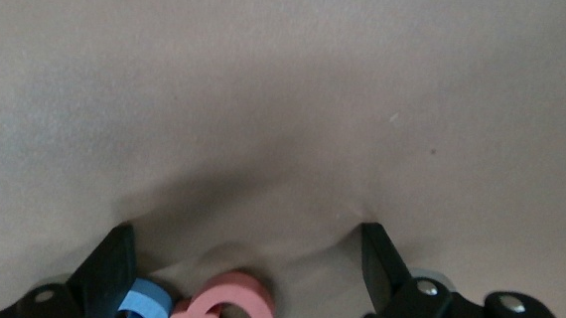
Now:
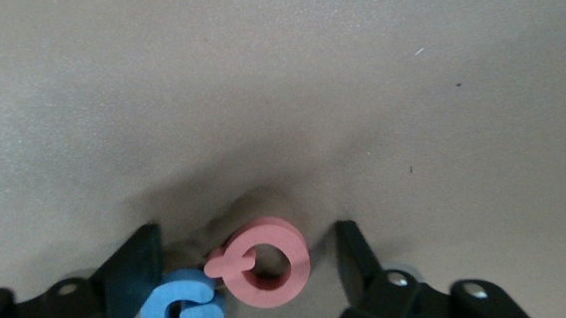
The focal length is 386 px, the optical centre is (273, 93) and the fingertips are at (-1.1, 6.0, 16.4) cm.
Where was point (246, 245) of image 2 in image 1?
[210, 302]
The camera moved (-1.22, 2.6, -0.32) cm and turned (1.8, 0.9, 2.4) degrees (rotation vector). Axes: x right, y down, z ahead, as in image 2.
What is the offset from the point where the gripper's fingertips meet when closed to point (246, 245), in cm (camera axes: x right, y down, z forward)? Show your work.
Match in image 1: (210, 302)
Lens distortion: small
Corrected for the turn = (210, 302) rotated by (-1.8, -0.9, -2.4) degrees = (212, 321)
Parallax in y = 321 - 245 = 76 px
Pixels from centre = 321 - 93 = 228 px
Depth = (focal length · move down - pixels from centre · move ahead) / parallax = (386 · 2.6 - 228 · (-0.32)) / 76 = (1003.6 - (-72.96)) / 76 = 1076.56 / 76 = 14.2 cm
Right of the camera = (x - centre x) · depth / focal length = (246 - 273) · 14.2 / 386 = -1.0 cm
Down from the camera = (y - centre y) · depth / focal length = (245 - 93) · 14.2 / 386 = 5.6 cm
Offset = (right, down, depth) - fingertips = (-1.0, 5.6, 14.2) - (-1.1, 6.0, 16.4) = (0.1, -0.4, -2.2) cm
Would the fingertips close on that exact spot? yes
